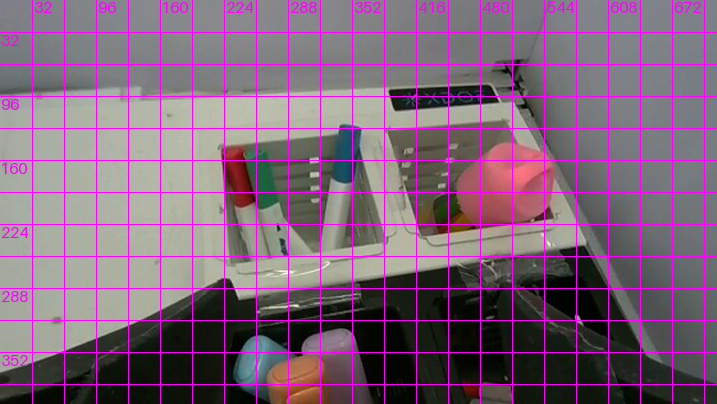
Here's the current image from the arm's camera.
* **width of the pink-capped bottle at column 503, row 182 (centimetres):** 5.0
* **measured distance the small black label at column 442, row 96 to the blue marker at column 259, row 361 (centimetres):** 37.7
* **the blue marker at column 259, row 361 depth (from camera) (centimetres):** 20.5
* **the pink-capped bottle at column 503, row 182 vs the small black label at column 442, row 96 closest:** pink-capped bottle
